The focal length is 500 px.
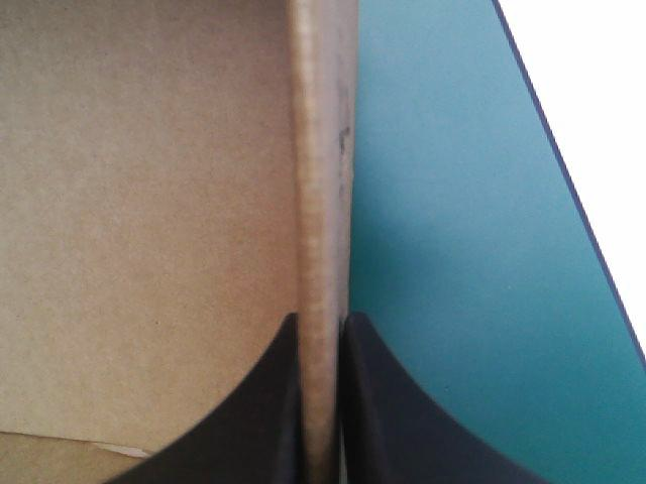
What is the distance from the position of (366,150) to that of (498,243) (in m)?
0.066

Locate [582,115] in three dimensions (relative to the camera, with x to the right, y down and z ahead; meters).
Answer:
(0.104, -0.041, 0.200)

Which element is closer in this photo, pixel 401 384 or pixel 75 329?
pixel 401 384

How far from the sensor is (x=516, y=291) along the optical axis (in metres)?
0.206

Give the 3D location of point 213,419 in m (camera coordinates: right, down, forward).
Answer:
(-0.016, 0.030, 0.075)

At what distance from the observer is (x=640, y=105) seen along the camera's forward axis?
0.650ft

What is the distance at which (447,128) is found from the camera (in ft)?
0.663

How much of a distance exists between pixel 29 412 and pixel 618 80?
0.285 metres

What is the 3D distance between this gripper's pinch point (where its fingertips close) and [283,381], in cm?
3.7

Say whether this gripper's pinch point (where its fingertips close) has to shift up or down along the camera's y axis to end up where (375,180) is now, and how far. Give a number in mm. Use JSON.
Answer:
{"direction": "up", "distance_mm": 48}

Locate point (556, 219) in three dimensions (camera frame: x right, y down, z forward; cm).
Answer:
(9.5, 0.0, 20.3)

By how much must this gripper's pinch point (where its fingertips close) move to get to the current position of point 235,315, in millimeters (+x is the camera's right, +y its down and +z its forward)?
(-36, 7, 81)

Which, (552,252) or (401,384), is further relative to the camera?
(552,252)

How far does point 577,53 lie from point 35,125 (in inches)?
8.43

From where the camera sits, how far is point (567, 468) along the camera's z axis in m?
0.210

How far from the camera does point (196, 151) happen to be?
190 mm

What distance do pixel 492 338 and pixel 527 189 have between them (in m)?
0.063

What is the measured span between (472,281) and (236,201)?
0.102 meters

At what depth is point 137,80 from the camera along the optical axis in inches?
7.34

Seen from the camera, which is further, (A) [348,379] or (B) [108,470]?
(B) [108,470]

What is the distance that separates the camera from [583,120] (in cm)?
20.0

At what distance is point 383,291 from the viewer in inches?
8.20

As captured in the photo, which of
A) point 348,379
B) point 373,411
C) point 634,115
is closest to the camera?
point 373,411

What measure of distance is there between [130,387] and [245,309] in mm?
65

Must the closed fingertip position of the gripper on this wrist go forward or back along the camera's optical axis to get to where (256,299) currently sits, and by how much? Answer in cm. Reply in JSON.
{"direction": "forward", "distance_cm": 7.8}

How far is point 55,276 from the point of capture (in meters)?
0.210

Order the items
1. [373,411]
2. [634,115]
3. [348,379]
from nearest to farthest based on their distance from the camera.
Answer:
1. [373,411]
2. [348,379]
3. [634,115]
